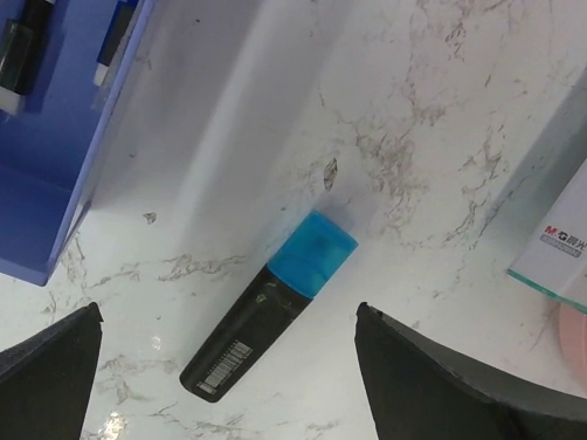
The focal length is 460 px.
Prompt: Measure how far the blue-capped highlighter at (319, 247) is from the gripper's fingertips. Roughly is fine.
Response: 6 cm

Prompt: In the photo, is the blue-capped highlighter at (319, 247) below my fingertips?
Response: no

